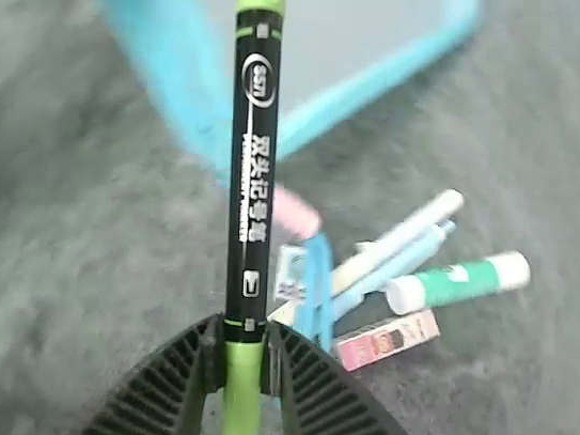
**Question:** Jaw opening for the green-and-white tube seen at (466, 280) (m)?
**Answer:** 0.020 m.

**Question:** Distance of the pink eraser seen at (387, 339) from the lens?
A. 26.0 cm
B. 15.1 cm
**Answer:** A.

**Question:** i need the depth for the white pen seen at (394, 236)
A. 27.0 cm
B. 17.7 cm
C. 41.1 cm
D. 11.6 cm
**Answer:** A.

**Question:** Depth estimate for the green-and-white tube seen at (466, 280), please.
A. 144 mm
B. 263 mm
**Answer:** B.

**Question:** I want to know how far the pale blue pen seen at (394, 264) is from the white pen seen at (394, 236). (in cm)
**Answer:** 1.6 cm.

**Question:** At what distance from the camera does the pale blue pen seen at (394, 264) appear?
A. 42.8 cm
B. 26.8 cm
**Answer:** B.

